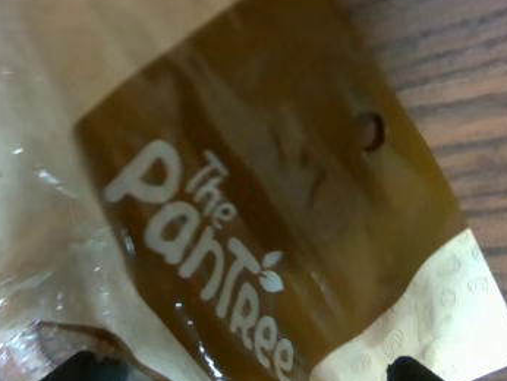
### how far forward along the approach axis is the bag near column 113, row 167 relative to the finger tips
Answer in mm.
22

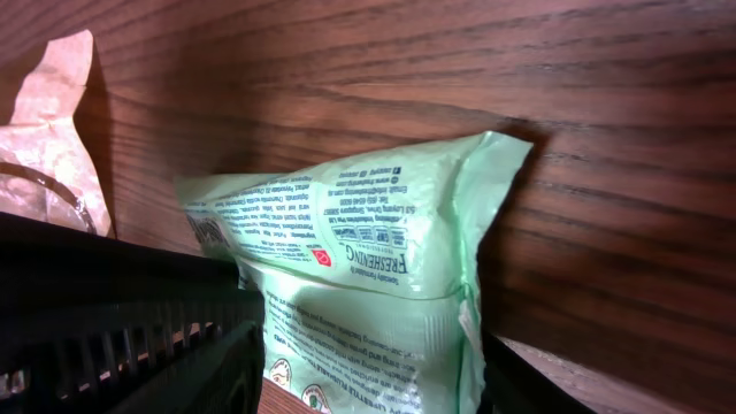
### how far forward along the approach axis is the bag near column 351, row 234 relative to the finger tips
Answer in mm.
7

